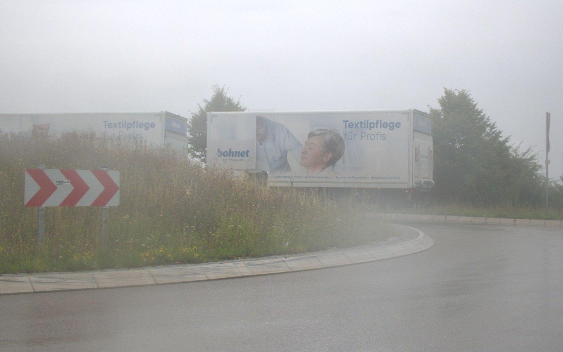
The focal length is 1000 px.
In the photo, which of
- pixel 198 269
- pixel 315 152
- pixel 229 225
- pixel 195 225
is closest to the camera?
pixel 198 269

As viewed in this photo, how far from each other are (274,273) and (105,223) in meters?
3.35

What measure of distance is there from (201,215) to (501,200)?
29.2m

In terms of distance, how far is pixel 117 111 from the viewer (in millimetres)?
35978

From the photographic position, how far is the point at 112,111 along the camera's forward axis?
35993mm

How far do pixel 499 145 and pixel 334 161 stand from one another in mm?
12539

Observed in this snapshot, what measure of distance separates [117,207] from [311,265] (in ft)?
9.33

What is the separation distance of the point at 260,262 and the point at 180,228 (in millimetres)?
1240

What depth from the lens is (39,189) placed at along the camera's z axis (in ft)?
43.9

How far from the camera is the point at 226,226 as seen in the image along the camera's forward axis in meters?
16.6

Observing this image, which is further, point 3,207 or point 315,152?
point 315,152

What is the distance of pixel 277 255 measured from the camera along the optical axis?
1490 cm

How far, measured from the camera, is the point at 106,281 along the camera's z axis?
1184 centimetres

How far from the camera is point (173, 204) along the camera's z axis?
14.0 meters

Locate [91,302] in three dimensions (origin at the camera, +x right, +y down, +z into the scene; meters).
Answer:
(-2.01, 1.38, 10.73)

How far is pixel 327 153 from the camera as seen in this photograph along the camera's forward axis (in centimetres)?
3315

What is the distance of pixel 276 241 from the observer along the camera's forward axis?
16.0 metres

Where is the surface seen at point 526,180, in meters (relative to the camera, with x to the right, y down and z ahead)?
(10.58, 0.35, 43.03)

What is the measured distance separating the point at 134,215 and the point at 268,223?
3702 mm

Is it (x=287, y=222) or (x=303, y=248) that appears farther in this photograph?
(x=287, y=222)

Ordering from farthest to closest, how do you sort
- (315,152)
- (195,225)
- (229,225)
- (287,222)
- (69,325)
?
1. (315,152)
2. (287,222)
3. (195,225)
4. (229,225)
5. (69,325)

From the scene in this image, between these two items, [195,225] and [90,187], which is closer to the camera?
[90,187]

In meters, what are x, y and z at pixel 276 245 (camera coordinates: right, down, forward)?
(-0.05, 1.09, 15.08)
